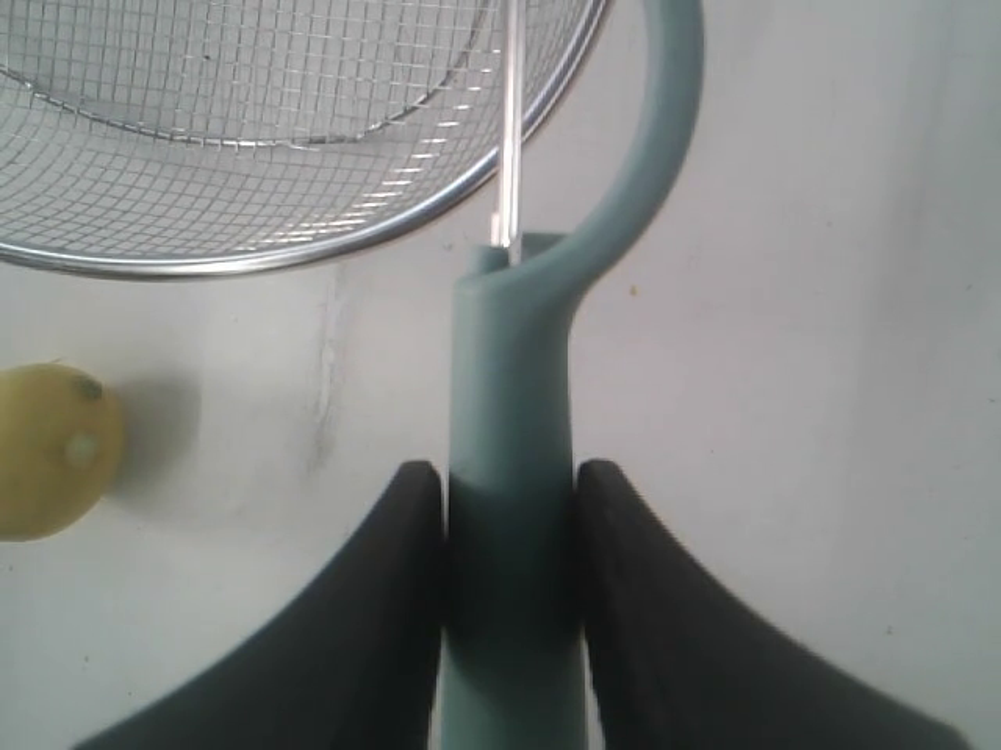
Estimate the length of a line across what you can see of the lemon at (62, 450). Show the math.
True size ≈ 5.7 cm
Edge pixels: (62, 366), (62, 528)
Apparent size = 528 − 366 = 162 px
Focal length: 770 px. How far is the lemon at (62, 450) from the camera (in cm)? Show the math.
Distance from the camera = focal length × true size / apparent size = 770 × 5.7 / 162 = 27.1 cm
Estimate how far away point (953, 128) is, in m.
0.23
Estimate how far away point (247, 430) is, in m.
0.29
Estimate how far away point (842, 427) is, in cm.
25.0
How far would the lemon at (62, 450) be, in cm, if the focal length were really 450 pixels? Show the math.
Distance from the camera = focal length × true size / apparent size = 450 × 5.7 / 162 = 15.8 cm
